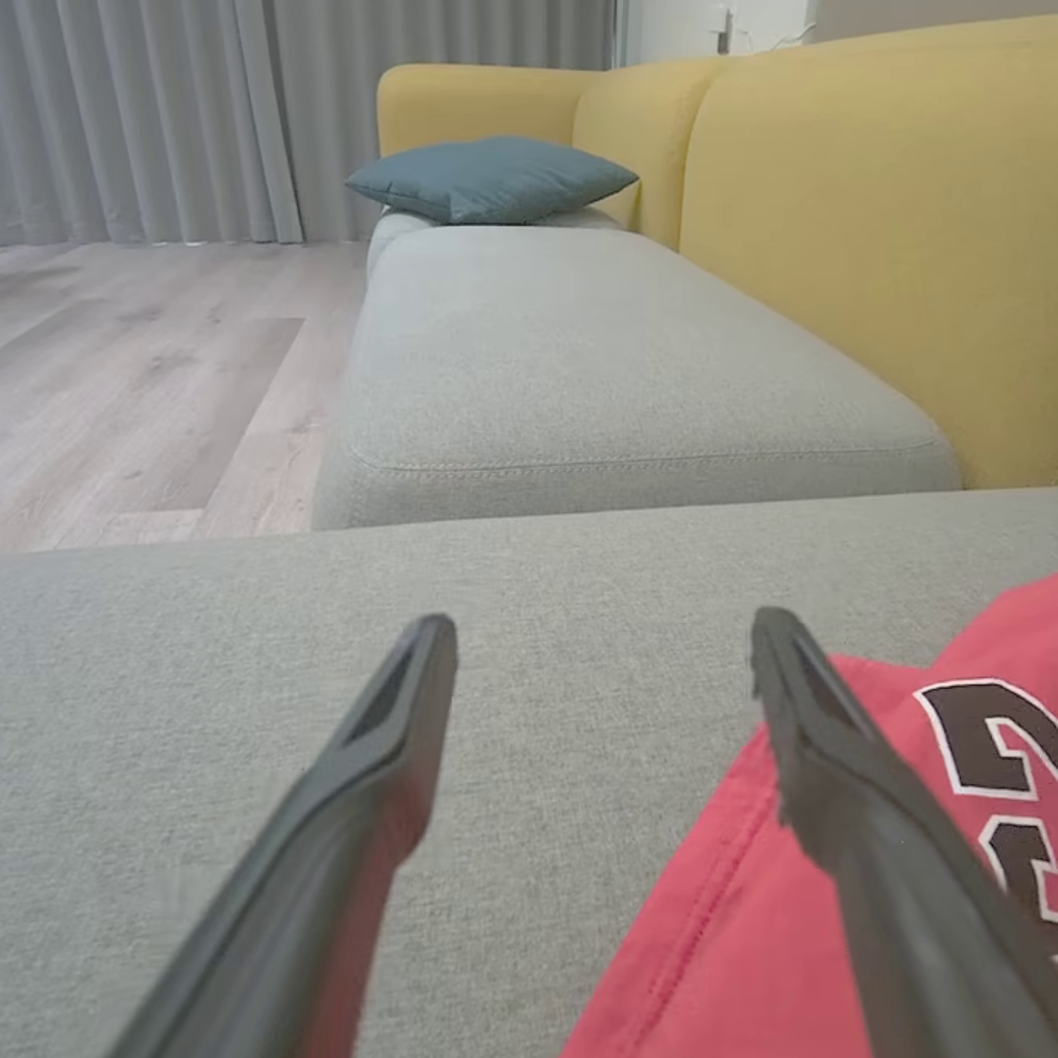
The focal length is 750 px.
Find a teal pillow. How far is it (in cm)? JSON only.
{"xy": [500, 180], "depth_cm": 150.9}
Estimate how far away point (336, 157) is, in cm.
318.3
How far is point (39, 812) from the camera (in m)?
0.231
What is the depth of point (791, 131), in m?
1.035
